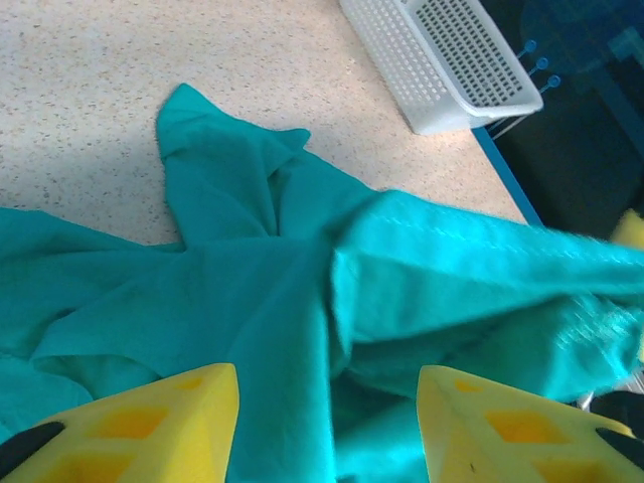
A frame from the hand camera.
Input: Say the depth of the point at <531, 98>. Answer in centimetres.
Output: About 64.4 cm.
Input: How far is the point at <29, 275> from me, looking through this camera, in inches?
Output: Depth: 10.9 in.
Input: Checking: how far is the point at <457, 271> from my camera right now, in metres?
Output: I'd estimate 0.098 m.
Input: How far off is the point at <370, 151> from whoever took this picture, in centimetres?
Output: The camera is 53.8 cm from the point at <370, 151>.
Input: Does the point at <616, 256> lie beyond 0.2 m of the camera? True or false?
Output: False.
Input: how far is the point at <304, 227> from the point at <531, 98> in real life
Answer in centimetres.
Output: About 49.4 cm.
